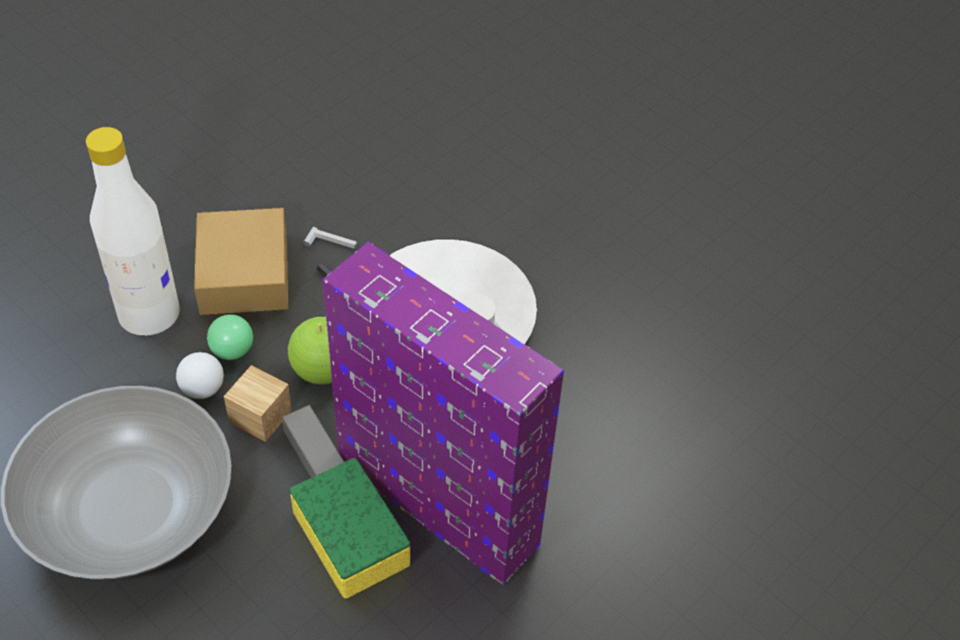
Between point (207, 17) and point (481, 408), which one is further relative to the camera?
point (207, 17)

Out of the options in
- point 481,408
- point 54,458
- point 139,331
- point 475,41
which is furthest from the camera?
point 475,41

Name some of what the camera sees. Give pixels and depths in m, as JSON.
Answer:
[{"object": "box", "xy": [241, 261], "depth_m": 1.288}, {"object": "bottle", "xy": [130, 240], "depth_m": 1.175}]

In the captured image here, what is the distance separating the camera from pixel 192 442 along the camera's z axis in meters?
1.176

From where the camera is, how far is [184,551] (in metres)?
1.132

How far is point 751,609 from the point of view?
1115 mm

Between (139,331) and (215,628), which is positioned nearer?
(215,628)

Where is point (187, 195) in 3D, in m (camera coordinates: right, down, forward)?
(-0.311, -0.132, 1.398)

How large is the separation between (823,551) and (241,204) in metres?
0.686

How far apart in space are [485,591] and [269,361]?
317 mm

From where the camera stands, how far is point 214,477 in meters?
1.150

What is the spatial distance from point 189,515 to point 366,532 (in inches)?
6.40

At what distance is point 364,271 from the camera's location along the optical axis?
1.000m

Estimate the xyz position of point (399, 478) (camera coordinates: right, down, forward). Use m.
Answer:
(-0.069, 0.136, 1.127)

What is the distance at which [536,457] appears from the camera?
100.5 cm

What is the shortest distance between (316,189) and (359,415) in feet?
1.265

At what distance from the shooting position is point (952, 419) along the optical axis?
1.246m

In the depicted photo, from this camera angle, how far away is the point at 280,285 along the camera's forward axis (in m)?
1.275
